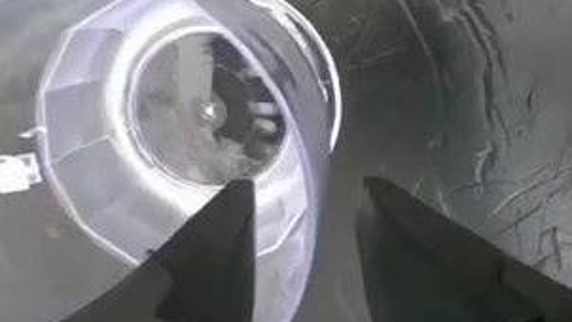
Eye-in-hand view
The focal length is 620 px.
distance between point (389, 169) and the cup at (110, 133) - 3.1 in
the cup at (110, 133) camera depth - 6.7 in
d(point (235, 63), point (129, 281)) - 4.1 in
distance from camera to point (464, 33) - 6.1 in
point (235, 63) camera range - 6.5 in
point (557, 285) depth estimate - 2.6 in
